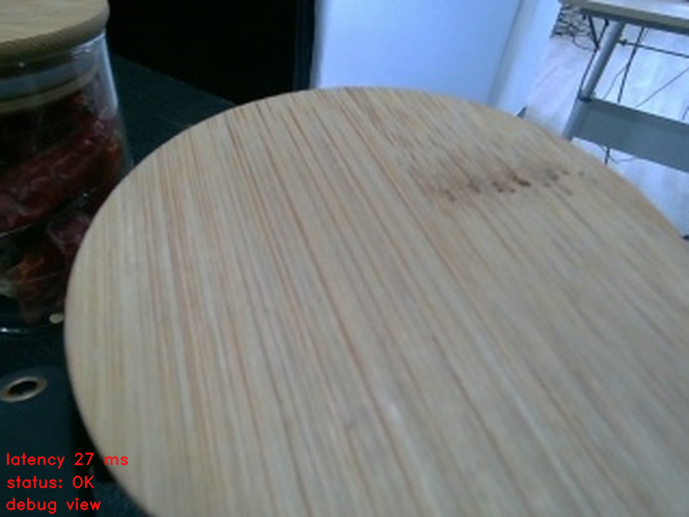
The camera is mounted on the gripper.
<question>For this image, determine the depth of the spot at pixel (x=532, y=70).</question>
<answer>7 ft</answer>
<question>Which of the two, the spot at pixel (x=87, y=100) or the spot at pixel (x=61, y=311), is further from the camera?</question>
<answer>the spot at pixel (x=61, y=311)</answer>
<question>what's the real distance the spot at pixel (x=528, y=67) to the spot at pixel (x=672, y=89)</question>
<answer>3 ft</answer>
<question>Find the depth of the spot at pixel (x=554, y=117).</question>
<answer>8 ft</answer>
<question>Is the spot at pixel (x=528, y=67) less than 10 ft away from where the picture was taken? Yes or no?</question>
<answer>yes</answer>
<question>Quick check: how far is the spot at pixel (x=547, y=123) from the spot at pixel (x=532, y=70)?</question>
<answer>1 ft</answer>
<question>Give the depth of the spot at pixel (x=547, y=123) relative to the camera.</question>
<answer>8 ft</answer>
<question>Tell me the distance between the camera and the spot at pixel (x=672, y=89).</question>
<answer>8 ft</answer>
